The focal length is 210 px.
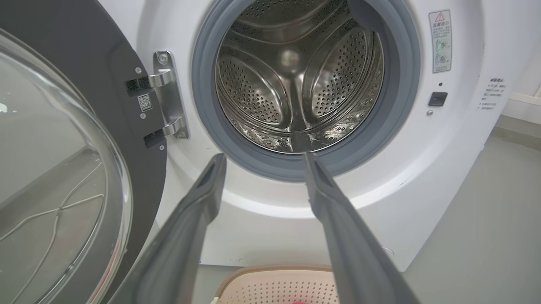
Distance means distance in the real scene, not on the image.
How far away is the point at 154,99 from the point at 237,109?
471 mm

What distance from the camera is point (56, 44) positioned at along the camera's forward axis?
0.594 ft

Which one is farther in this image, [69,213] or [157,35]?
[157,35]

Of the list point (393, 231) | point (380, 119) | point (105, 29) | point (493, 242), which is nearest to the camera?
point (105, 29)

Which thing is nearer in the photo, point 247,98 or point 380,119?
point 380,119

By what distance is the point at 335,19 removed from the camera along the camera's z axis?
1.966 feet

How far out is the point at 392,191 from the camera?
0.387 metres

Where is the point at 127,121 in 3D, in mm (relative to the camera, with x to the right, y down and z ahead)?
(-178, -30, 258)

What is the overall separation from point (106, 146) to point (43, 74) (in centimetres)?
8.7

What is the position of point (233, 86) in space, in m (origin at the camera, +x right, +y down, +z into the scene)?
(-0.122, -0.203, 0.718)

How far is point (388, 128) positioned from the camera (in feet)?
1.130

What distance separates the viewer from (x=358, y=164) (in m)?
0.381

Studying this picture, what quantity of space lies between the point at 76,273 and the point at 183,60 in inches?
11.68

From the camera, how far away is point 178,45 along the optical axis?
29.8 cm

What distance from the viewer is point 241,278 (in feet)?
1.385

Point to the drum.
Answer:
[296,80]

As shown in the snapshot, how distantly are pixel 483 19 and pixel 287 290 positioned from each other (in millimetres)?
572

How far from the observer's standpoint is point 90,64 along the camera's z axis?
209mm
